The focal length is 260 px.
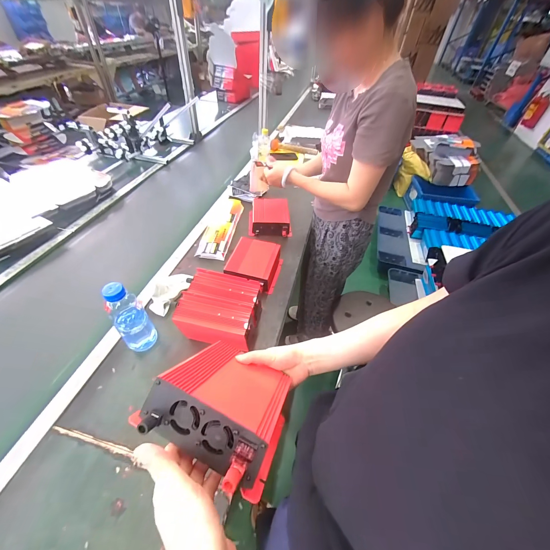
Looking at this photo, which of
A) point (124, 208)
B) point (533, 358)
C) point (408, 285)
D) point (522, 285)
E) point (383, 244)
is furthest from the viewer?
point (383, 244)

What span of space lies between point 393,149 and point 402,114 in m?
0.07

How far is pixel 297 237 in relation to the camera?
3.162ft

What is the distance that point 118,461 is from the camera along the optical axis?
49.3cm

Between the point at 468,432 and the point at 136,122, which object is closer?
the point at 468,432

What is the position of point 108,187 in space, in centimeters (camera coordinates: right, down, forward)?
(-69.8, -36.8, 107.7)

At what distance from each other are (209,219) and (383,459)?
947mm

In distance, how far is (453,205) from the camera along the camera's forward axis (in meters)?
1.89

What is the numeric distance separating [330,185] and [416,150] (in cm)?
193.8

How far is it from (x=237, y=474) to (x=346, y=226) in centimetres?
74.2

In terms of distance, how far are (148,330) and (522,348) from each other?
2.134ft

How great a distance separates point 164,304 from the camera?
2.322 ft

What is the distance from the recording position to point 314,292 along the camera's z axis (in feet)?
3.53

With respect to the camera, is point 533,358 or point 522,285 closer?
point 533,358

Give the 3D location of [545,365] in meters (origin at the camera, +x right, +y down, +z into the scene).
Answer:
(0.168, 0.056, 0.159)

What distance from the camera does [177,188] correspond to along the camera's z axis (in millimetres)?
1284

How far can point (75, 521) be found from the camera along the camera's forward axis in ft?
1.44

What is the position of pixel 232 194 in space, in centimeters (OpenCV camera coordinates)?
(-18.0, -33.8, 108.1)

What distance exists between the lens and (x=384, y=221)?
196.3cm

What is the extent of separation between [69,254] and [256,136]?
1.01 m

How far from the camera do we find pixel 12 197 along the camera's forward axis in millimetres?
1045

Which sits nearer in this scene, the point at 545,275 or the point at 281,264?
the point at 545,275

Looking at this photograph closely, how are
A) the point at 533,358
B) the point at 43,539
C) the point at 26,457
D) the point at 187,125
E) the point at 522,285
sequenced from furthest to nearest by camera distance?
1. the point at 187,125
2. the point at 26,457
3. the point at 43,539
4. the point at 522,285
5. the point at 533,358
